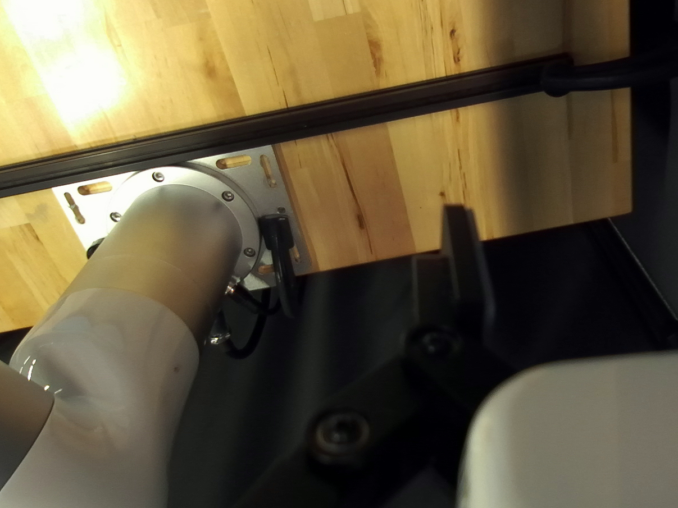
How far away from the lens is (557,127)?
0.457 meters

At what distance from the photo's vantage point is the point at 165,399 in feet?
1.095

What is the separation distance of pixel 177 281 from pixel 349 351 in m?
0.257

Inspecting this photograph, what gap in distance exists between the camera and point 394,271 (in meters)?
0.649

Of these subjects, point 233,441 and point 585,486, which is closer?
point 585,486

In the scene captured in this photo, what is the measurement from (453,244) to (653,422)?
6.2cm

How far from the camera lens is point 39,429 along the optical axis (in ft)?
0.897

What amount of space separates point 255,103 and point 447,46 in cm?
15.3

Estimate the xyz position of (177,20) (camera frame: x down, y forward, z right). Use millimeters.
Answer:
(-168, 437, -115)

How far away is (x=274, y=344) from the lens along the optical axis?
64.8 centimetres

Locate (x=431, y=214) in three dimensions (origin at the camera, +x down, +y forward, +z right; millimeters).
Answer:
(-34, 506, 80)

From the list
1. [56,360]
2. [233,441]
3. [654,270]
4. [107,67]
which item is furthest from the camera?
[654,270]

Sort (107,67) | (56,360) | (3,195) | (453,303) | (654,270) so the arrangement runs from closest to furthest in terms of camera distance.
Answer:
(453,303) < (56,360) < (107,67) < (3,195) < (654,270)

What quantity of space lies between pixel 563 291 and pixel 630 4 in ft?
1.163

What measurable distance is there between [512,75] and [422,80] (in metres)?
0.068

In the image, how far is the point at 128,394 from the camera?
323 millimetres

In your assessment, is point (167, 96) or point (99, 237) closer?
point (167, 96)

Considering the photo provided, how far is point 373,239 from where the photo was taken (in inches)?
20.55

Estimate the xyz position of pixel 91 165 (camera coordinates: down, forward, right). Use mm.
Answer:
(-71, 496, -195)

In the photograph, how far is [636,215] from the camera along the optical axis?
66.2 centimetres

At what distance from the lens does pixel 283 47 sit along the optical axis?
0.442 meters

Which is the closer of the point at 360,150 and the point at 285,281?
the point at 360,150

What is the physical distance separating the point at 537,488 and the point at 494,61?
1.375ft
